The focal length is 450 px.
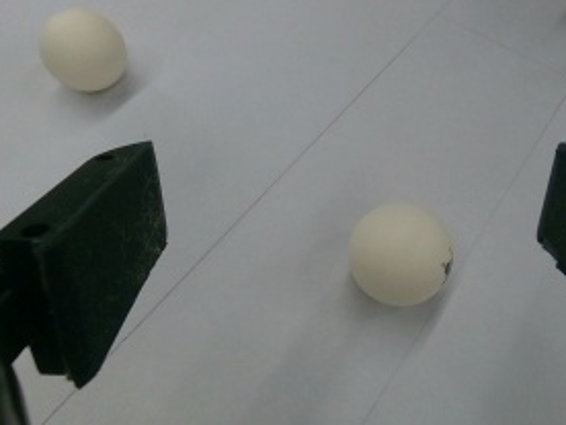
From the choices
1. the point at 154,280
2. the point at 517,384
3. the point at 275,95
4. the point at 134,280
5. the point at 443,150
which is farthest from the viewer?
the point at 275,95

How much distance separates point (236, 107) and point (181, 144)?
36 mm

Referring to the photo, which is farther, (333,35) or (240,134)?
(333,35)

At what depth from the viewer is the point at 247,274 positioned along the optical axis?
193 millimetres

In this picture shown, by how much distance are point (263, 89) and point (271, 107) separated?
1.4 cm

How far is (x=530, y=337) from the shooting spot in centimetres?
17.4

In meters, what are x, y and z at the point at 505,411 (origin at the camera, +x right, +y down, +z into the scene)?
(0.084, 0.075, 0.161)

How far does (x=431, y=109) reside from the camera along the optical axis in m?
0.236

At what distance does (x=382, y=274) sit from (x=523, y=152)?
4.67 inches

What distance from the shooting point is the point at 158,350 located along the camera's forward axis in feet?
0.586

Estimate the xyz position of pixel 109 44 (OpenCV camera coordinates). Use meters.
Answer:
(-0.086, -0.084, 0.228)

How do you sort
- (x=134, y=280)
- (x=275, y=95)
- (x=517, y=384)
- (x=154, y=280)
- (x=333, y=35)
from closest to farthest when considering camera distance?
(x=134, y=280)
(x=517, y=384)
(x=154, y=280)
(x=275, y=95)
(x=333, y=35)

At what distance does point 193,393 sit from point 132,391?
0.023 metres

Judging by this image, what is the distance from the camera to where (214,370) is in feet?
0.570

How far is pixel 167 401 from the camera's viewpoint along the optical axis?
0.169 metres

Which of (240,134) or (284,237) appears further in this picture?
(240,134)

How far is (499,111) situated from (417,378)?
15.2 cm

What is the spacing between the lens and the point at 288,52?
0.260 m

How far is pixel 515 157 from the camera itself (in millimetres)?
219

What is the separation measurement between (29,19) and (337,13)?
0.188m

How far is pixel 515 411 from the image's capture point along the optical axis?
16.1cm

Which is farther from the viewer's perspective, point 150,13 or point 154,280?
point 150,13

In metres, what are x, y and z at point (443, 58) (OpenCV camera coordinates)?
(0.096, -0.092, 0.256)
